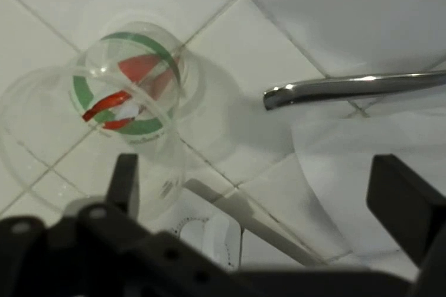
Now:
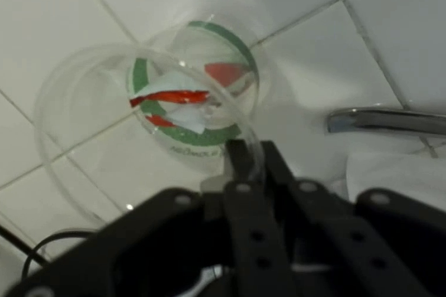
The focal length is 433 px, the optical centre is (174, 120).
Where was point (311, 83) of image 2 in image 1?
[241, 69]
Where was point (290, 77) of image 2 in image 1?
[222, 66]
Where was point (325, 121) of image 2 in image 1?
[262, 100]
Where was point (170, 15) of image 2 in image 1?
[109, 30]
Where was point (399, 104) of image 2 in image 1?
[321, 75]
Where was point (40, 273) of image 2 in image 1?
on the gripper
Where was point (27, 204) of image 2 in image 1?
hidden
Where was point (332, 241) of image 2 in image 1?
on the gripper
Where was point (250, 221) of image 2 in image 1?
on the gripper
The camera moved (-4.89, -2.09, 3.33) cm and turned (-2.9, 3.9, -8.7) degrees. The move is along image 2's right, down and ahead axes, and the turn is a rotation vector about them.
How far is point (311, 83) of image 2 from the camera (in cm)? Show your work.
In image 1: (241, 69)
Lens distortion: small
Without the rotation = (241, 69) rotated by (2.9, -3.9, 8.7) degrees = (220, 56)
Disparity in x = 220 − 311 = -91 px
Pixels from centre = 220 − 174 = 46 px
Depth = (focal length × move right − pixels from centre × move ahead) / disparity = (433 × (-4.89) − 46 × 3.33) / (-91) = (-2117.37 − 153.18) / (-91) = -2270.55 / (-91) = 25.0 cm
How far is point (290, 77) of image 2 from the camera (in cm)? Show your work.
In image 1: (222, 66)
Lens distortion: small
Without the rotation = (222, 66) rotated by (2.9, -3.9, 8.7) degrees = (202, 50)
Disparity in x = 202 − 290 = -88 px
Pixels from centre = 202 − 174 = 28 px
Depth = (focal length × move right − pixels from centre × move ahead) / disparity = (433 × (-4.89) − 28 × 3.33) / (-88) = (-2117.37 − 93.24) / (-88) = -2210.61 / (-88) = 25.1 cm
